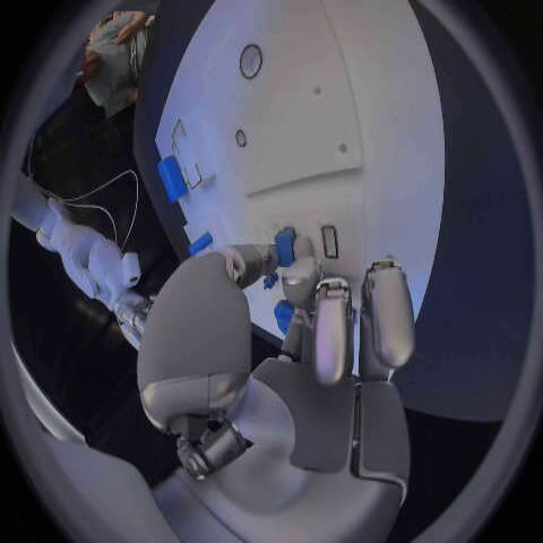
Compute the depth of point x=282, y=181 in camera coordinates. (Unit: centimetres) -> 11.2
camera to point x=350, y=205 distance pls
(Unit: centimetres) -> 9.1
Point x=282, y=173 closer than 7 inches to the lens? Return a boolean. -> true
